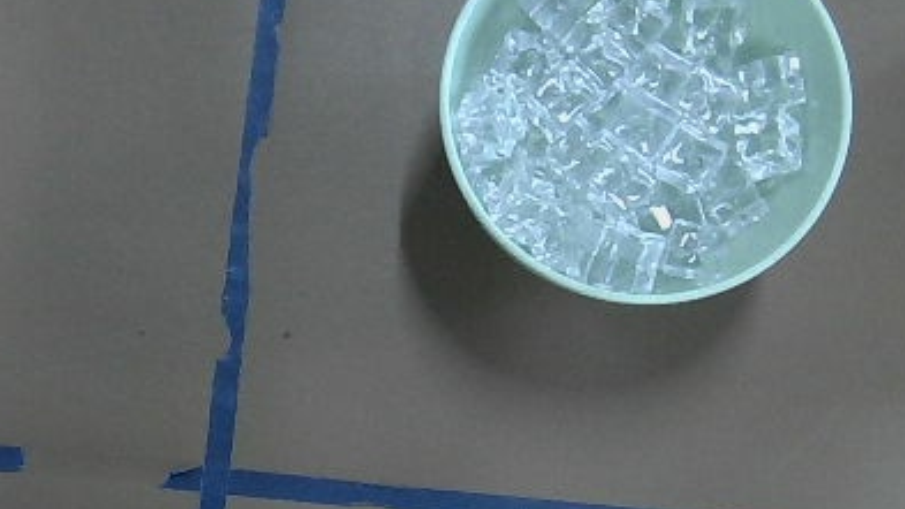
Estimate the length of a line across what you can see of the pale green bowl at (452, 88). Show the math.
True size: about 13.5 cm
Edges: (440, 104), (850, 104)
Size in the image = 850 - 440 = 410 px
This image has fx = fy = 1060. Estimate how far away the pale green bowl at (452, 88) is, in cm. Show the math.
Depth = focal length * true size / size in the image = 1060 * 13.5 / 410 = 34.9 cm
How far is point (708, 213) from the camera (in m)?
0.37
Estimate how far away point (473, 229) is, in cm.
40.4
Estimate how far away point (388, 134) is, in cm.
40.7
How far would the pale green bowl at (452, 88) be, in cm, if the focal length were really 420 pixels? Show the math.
Depth = focal length * true size / size in the image = 420 * 13.5 / 410 = 13.8 cm
